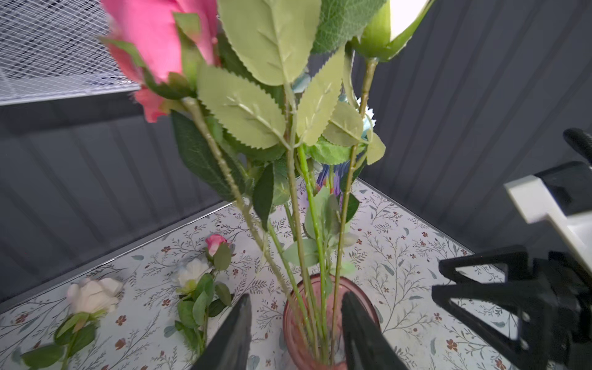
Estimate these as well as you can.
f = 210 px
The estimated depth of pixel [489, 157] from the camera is 501 mm.
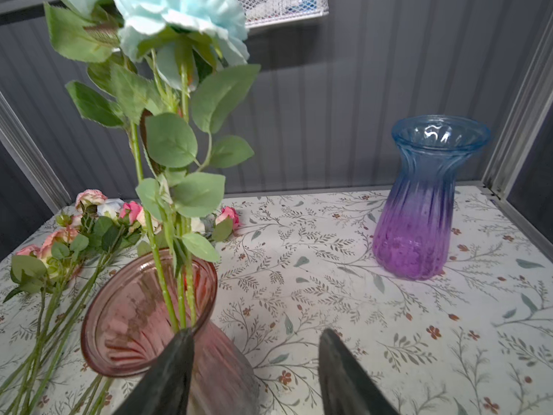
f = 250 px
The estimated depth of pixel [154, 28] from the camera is 120 mm.
